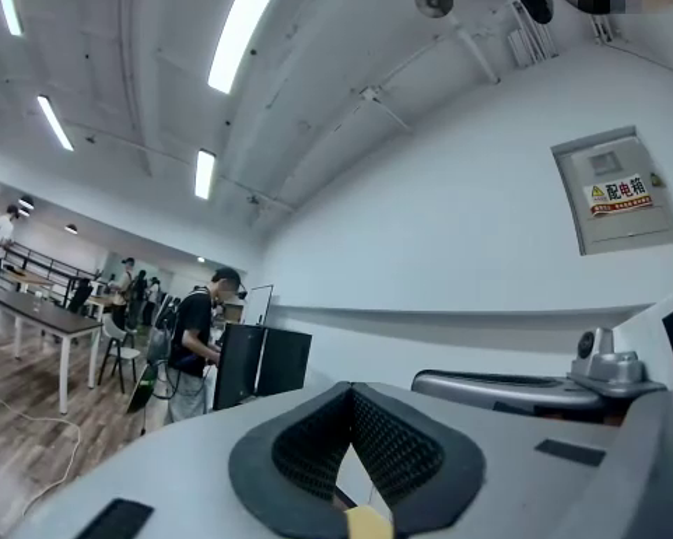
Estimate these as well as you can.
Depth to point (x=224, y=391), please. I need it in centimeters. It's about 94.1cm away.
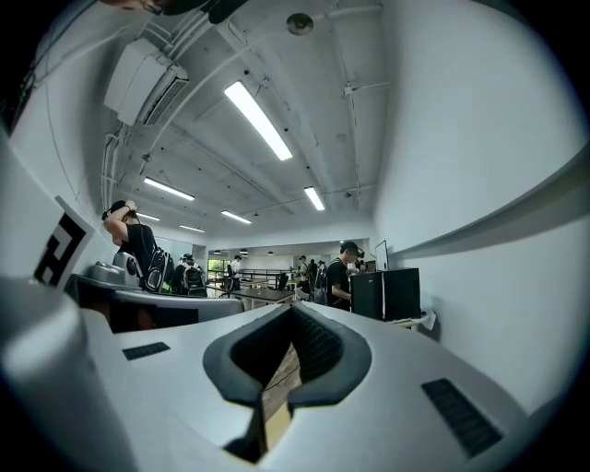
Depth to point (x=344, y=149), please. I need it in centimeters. It's about 230.4cm away.
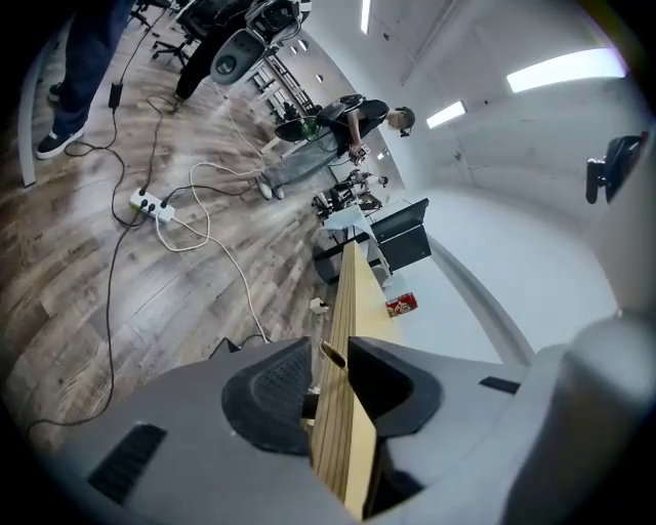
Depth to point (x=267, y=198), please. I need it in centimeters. It's about 141.6cm away.
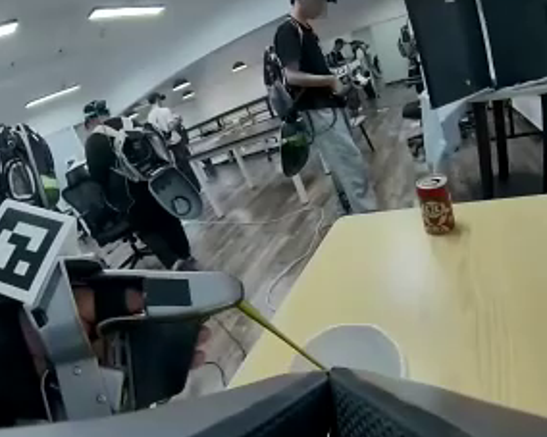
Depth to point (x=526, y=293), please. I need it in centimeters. It's about 25.1cm away.
